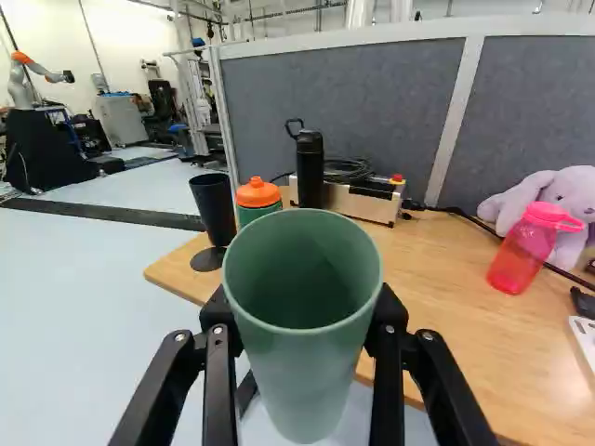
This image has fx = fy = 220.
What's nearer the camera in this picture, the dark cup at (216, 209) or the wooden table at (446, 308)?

The wooden table sits closer.

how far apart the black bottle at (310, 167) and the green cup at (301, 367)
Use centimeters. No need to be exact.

Looks like 51 cm.

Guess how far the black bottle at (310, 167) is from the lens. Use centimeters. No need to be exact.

Roughly 55 cm.

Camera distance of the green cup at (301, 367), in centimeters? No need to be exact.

The camera is 9 cm from the green cup at (301, 367).

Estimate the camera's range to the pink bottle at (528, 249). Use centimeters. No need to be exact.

Roughly 37 cm from the viewpoint.

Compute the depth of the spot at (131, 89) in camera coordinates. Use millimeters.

4891 mm from the camera.

